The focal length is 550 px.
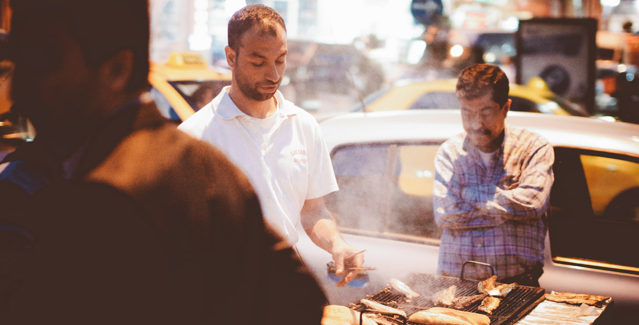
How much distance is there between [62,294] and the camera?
0.82 m

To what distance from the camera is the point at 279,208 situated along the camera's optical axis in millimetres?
2102

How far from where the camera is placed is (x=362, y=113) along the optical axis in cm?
360

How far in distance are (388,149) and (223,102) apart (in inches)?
51.2

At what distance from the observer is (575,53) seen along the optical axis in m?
8.53

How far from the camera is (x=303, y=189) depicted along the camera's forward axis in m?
2.22

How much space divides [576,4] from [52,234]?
26.1m

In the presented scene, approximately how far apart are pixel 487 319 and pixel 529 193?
0.81 m

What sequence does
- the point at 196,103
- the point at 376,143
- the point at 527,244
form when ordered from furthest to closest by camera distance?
the point at 196,103, the point at 376,143, the point at 527,244

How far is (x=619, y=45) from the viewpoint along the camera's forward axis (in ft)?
55.1

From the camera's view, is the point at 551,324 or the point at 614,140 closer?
the point at 551,324

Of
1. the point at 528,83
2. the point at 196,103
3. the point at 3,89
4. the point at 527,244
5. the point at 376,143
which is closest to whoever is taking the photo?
the point at 3,89

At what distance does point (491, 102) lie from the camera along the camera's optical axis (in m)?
2.71

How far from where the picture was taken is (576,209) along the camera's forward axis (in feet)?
10.4

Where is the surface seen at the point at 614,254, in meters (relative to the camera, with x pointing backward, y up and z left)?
(-2.99, -0.49, -1.59)

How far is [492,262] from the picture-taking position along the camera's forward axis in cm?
264

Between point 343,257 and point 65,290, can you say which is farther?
point 343,257

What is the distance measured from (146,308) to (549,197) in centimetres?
253

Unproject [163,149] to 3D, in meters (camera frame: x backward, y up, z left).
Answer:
(-0.92, 0.02, 0.26)

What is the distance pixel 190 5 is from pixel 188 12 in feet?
0.60

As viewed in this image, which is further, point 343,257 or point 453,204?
point 453,204

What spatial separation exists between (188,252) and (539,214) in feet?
6.94

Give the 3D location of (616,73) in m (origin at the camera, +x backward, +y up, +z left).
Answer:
(-14.92, 2.39, -7.99)
